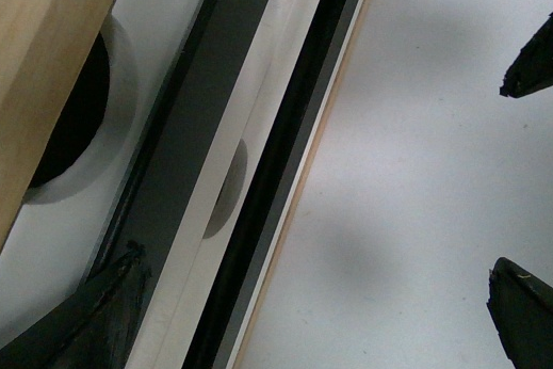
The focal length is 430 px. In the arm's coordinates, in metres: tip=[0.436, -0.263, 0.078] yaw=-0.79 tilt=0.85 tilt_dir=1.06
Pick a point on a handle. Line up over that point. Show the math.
Handle: at (276, 170)
Where the gripper would land: (365, 273)
Offset right in the picture ≈ -0.012 m
Offset up in the picture ≈ 0.025 m
Picture right, in the arm's axes = (cos(yaw), sin(yaw)) = (cos(-0.79), sin(-0.79)) = (0.704, -0.710)
Picture up, in the arm's axes = (-sin(yaw), cos(yaw)) = (0.710, 0.704)
Move = offset right * picture right + offset up * picture up = -0.012 * (0.704, -0.710) + 0.025 * (0.710, 0.704) = (0.009, 0.026) m
Goal = tip + move = (0.436, -0.263) + (0.009, 0.026) = (0.445, -0.237) m
Length of the move = sqrt(0.009^2 + 0.026^2) = 0.028 m
Lined up to begin with (within 0.02 m)? 0.028 >= 0.02, so no
